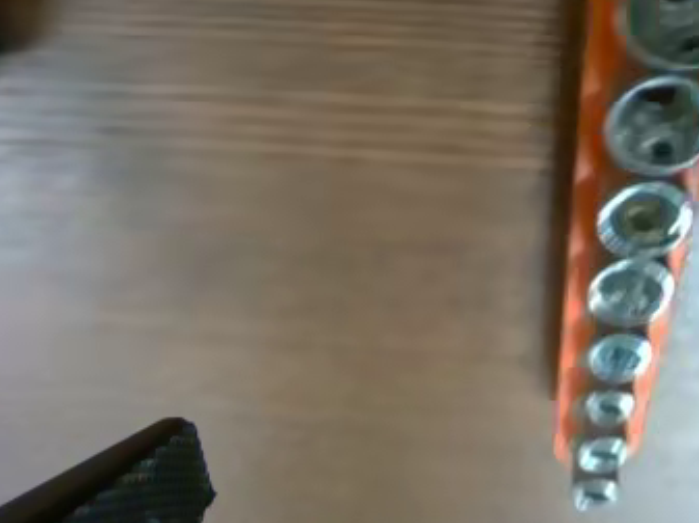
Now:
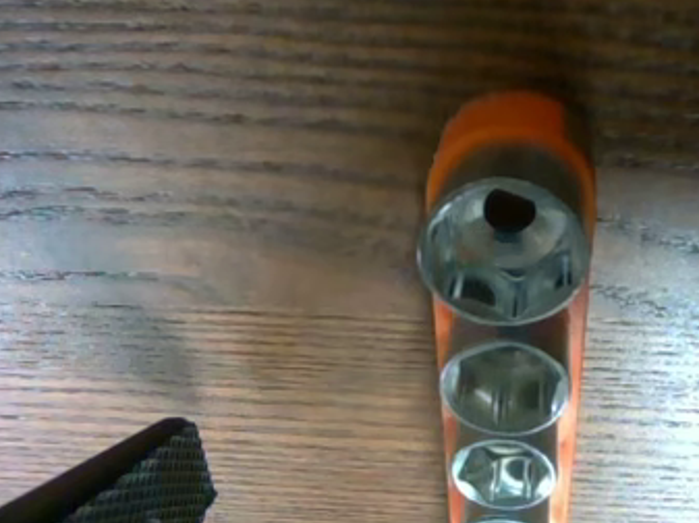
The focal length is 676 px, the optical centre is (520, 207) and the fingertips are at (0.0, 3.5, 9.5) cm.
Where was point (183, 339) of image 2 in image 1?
[299, 30]
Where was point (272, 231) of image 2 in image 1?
out of view
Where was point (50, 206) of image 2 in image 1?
out of view
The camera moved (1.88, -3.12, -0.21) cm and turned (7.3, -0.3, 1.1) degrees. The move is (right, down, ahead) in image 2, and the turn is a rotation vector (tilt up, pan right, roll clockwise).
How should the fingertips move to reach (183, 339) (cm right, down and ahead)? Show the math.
In image 1: (299, 30)
Lens distortion: small
With the camera's turn undone = (299, 30) rotated by (-7.3, 0.3, -1.1) degrees = (306, 124)
Parallax in y = 124 − 339 = -215 px
Pixels from centre = 124 − 207 = -83 px
Depth = (focal length × move down − pixels from centre × move ahead) ÷ parallax = (676 × (-3.12) − (-83) × (-0.21)) ÷ (-215) = (-2109.12 − 17.43) ÷ (-215) = -2126.55 ÷ (-215) = 9.9 cm
Right of the camera = (x − centre x) × depth ÷ focal length = (183 − 520) × 9.9 ÷ 676 = -4.9 cm
Down from the camera = (y − centre y) × depth ÷ focal length = (339 − 207) × 9.9 ÷ 676 = 1.9 cm
Offset = (right, down, depth) − fingertips = (-4.9, 1.9, 9.9) − (0.0, 3.5, 9.5) = (-4.9, -1.6, 0.4) cm
Between the fingers? maybe
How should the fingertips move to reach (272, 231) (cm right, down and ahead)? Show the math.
In image 1: out of view, so can't triangulate
Estimated depth ≈ 8.8 cm
Right of the camera = (x − centre x) × depth ÷ focal length = (272 − 520) × 8.8 ÷ 676 = -3.2 cm
Down from the camera = (y − centre y) × depth ÷ focal length = (231 − 207) × 8.8 ÷ 676 = 0.3 cm
Offset = (right, down, depth) − fingertips = (-3.2, 0.3, 8.8) − (0.0, 3.5, 9.5) = (-3.2, -3.2, -0.7) cm
Between the fingers? no
